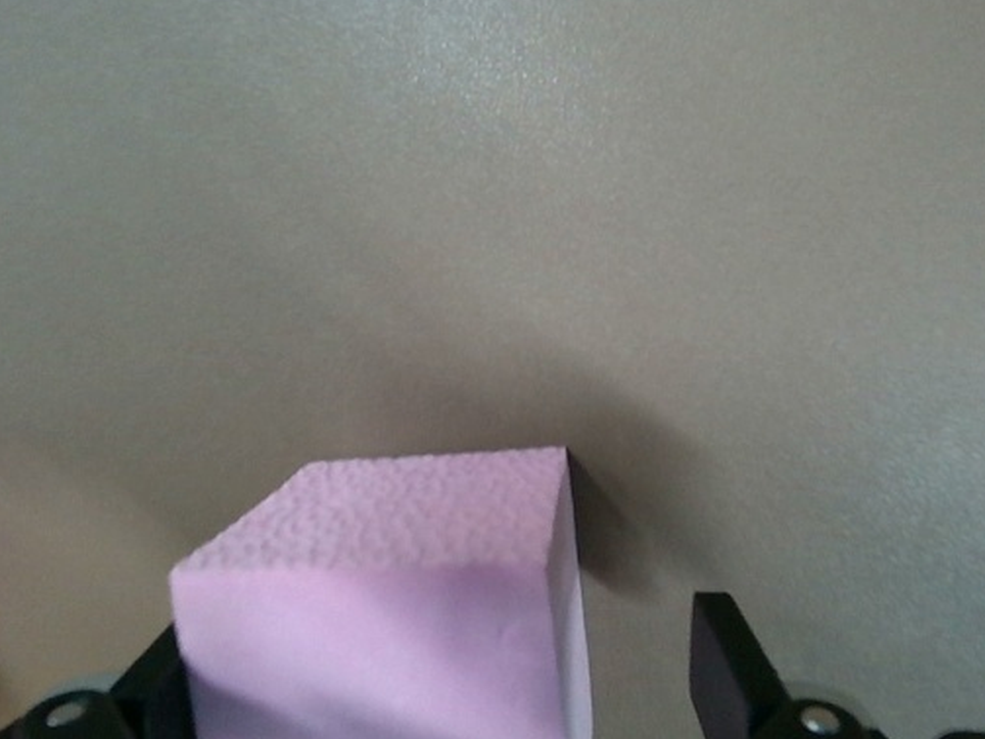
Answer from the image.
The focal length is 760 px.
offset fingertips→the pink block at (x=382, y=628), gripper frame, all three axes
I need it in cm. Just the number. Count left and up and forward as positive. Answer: (1.0, 2.3, -4.8)
